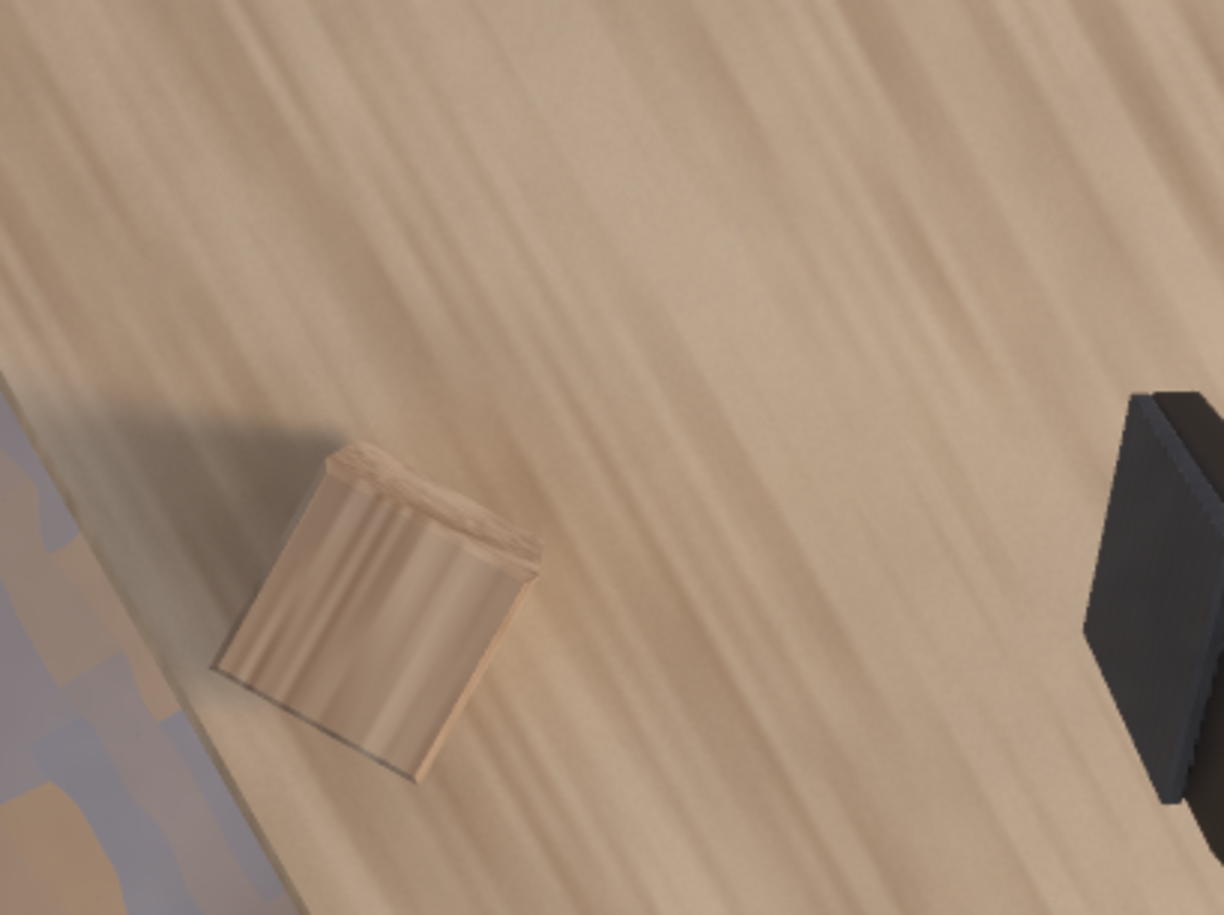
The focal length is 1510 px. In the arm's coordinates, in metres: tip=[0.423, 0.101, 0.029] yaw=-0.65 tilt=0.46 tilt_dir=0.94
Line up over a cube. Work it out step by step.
Cube: pixel (381, 608)
Going straight down, the gripper lands at: (519, 448)
Offset right in the picture ≈ -0.013 m
Offset up in the picture ≈ -0.013 m
Picture right, in the arm's axes = (cos(yaw), sin(yaw)) = (cos(-0.65), sin(-0.65)) = (0.796, -0.605)
Picture up, in the arm's axes = (-sin(yaw), cos(yaw)) = (0.605, 0.796)
Move = offset right * picture right + offset up * picture up = -0.013 * (0.796, -0.605) + (-0.013) * (0.605, 0.796) = (-0.018, -0.002) m
New position = tip + move = (0.423, 0.101) + (-0.018, -0.002) = (0.405, 0.099) m
Distance to move = sqrt((-0.018)^2 + (-0.002)^2) = 0.018 m
Lined up to begin with (within 0.02 m)? 0.018 < 0.02, so yes
